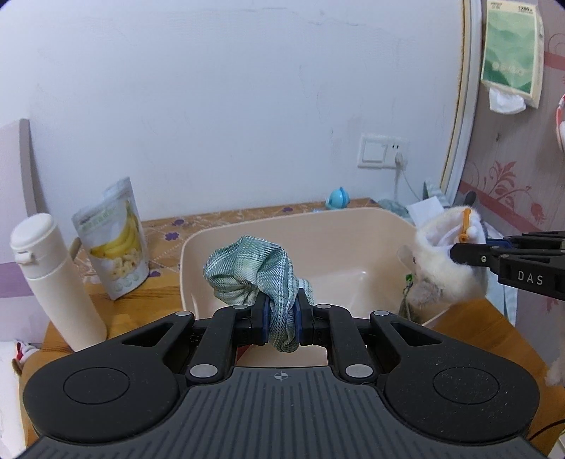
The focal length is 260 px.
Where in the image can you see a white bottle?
(53,278)

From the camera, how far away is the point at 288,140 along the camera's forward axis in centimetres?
56.0

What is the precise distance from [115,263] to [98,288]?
3.09 inches

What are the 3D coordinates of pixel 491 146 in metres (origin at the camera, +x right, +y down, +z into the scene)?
(0.655, -0.264, 0.595)

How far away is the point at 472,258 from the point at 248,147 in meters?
0.475

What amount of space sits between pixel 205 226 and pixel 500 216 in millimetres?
843

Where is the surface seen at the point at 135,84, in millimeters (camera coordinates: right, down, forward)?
(-278, -281, 390)

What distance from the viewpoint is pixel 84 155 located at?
415 mm

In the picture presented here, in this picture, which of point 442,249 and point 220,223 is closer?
point 442,249

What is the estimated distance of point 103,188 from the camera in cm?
46.6

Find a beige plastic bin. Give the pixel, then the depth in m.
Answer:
(338,219), 0.364 m

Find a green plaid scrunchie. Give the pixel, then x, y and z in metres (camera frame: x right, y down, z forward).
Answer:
[254,273], at (-0.013, 0.021, 0.128)

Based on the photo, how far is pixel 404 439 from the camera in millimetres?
35

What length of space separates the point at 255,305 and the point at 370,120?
2.048 feet

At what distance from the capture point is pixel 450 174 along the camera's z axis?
2.505 feet

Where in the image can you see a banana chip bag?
(113, 243)

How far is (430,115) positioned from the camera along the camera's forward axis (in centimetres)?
64.5

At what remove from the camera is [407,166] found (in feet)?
2.341

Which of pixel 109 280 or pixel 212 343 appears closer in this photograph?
pixel 212 343

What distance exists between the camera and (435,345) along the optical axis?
2.54 inches

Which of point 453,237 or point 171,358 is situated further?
point 453,237
